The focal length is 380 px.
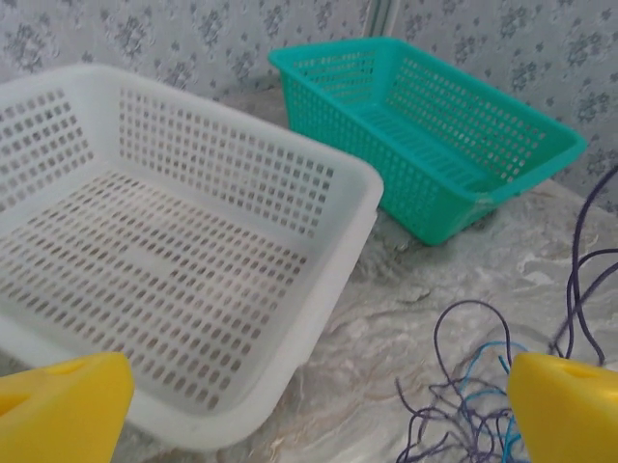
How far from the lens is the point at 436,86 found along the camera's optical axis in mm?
580

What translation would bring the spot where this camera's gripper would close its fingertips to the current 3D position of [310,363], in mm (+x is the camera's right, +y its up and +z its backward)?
(-4, -74, -221)

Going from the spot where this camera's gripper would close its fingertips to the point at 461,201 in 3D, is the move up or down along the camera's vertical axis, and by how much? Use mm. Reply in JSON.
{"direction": "up", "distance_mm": 63}

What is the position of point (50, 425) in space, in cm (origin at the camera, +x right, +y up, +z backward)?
(-4.8, -3.5, -6.8)

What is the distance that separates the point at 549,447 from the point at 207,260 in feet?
1.051

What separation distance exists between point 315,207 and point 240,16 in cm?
37.3

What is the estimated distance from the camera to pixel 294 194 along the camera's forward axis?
0.376 m

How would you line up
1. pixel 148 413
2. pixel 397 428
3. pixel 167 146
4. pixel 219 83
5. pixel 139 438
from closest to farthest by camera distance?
1. pixel 148 413
2. pixel 139 438
3. pixel 397 428
4. pixel 167 146
5. pixel 219 83

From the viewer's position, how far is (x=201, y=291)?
13.22 inches

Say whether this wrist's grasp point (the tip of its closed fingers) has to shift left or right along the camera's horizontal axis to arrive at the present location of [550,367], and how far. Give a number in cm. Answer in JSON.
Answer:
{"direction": "right", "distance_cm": 4.9}

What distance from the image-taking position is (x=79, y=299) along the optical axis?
1.028ft

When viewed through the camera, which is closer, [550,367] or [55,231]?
[550,367]

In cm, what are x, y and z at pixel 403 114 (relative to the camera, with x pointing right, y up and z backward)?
(15.0, 19.8, -63.5)

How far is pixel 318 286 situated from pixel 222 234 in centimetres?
18.2

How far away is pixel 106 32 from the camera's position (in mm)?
456

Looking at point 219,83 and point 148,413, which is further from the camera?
point 219,83

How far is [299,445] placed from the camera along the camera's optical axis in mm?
268

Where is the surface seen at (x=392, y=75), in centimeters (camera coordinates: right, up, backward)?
(13.2, 26.2, -63.1)

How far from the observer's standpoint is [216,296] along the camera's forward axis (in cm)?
33.9

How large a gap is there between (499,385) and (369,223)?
7.38 inches

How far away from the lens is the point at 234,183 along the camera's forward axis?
39.6cm

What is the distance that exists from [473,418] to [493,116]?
0.406 meters

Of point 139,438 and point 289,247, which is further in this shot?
point 289,247

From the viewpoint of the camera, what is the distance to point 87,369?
0.261 ft

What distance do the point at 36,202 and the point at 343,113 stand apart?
12.74 inches

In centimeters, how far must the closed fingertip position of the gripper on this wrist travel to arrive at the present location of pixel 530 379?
4.8

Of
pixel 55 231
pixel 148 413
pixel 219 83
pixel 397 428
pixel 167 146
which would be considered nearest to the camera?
pixel 148 413
